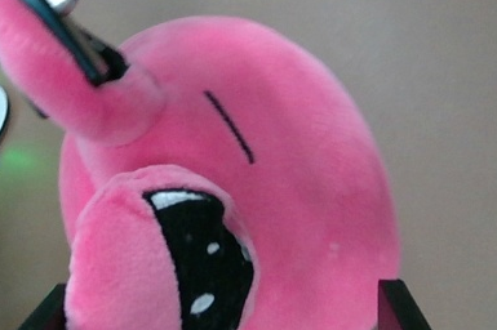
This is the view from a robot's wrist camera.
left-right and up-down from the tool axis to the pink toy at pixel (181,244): Left 0 inches / up 1 inch.
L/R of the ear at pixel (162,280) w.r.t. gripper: Left.
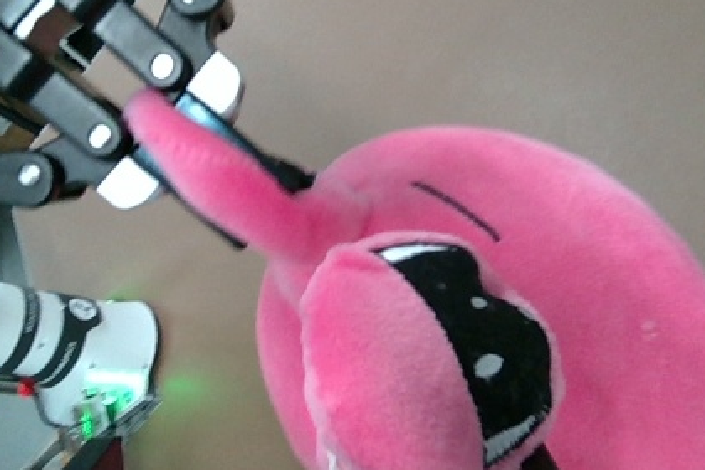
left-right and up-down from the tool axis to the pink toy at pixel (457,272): Right 1 inch / up 2 inches.
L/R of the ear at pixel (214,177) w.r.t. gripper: Left.
